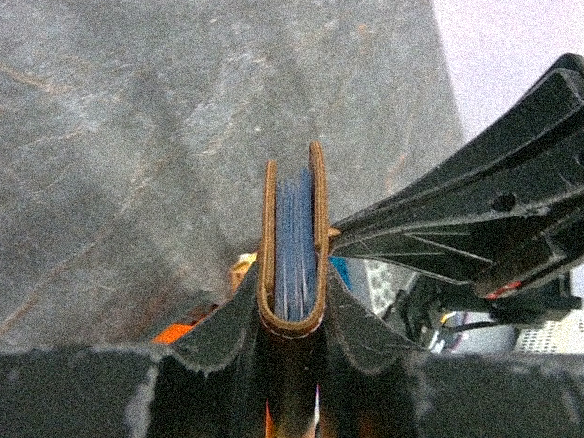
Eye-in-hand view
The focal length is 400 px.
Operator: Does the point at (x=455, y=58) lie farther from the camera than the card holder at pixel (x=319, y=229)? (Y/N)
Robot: Y
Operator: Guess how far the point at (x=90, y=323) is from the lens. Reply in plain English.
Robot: Depth: 19.2 centimeters.
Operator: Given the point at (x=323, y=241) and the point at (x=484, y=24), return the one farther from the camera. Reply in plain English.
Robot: It would be the point at (x=484, y=24).
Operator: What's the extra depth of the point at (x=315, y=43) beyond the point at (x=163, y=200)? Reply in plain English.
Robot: Roughly 12.5 centimeters farther from the camera.
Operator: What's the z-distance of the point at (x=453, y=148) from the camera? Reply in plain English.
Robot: Looks like 62.1 centimeters.
